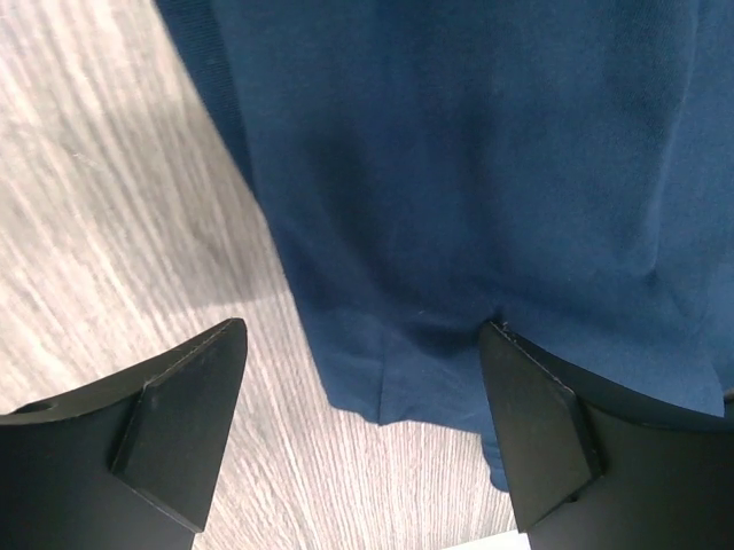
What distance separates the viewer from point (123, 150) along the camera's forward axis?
12.5 centimetres

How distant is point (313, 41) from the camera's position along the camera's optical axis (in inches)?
4.31

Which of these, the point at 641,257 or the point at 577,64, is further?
the point at 641,257

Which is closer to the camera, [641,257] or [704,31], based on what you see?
[704,31]

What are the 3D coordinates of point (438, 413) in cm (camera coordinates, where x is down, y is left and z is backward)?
(6.3, -3.2, -20.4)

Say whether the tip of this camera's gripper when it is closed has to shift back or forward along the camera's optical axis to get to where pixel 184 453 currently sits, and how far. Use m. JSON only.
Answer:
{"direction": "back", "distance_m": 0.050}

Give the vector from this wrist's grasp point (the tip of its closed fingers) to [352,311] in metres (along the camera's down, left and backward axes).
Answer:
(-0.005, 0.003, -0.016)

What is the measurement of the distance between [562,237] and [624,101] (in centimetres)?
4.6

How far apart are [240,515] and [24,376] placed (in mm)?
141

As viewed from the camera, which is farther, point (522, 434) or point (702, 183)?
point (702, 183)

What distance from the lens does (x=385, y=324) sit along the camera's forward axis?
0.169 m

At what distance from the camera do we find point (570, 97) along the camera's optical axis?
5.05 inches

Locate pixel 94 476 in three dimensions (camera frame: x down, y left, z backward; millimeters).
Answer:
(31, 42, -67)

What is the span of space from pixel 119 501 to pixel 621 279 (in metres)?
0.174

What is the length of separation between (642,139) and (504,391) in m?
0.089

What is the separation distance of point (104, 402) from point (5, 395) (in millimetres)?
132

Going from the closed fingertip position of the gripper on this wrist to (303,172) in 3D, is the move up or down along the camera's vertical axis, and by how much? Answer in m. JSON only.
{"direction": "up", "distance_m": 0.048}

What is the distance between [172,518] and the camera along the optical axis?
94mm

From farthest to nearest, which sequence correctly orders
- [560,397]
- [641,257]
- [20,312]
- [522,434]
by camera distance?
1. [641,257]
2. [20,312]
3. [522,434]
4. [560,397]

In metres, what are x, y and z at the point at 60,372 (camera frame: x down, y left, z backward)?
(0.037, 0.115, -0.166)

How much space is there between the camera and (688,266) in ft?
0.611

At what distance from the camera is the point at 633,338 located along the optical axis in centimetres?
17.7

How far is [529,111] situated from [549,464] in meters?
0.094

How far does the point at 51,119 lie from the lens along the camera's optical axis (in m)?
0.117

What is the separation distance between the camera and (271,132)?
4.81 inches

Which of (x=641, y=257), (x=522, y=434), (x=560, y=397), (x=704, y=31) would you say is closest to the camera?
(x=560, y=397)

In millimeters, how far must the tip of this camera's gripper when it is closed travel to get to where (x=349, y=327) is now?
22
